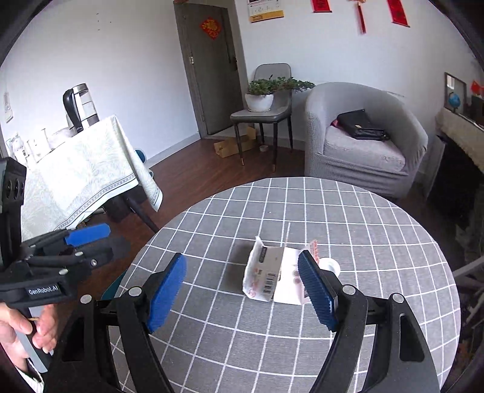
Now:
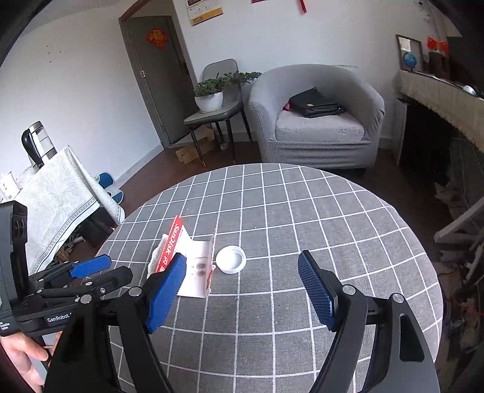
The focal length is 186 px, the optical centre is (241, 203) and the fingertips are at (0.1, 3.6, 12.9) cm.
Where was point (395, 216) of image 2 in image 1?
[439, 252]
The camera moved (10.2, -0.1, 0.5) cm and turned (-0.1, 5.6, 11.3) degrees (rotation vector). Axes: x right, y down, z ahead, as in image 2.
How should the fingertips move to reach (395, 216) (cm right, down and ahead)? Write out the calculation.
Same point in image 1: (439, 252)
Lens distortion: too large to triangulate
Depth: about 17.4 cm
Right of the camera: about 19.4 cm
Down from the camera: about 1.6 cm
Offset = (right, down, depth) - fingertips = (19.4, 1.6, 17.4) - (0.1, 3.6, 12.9) = (19.3, -2.0, 4.5) cm
Between the fingers? no
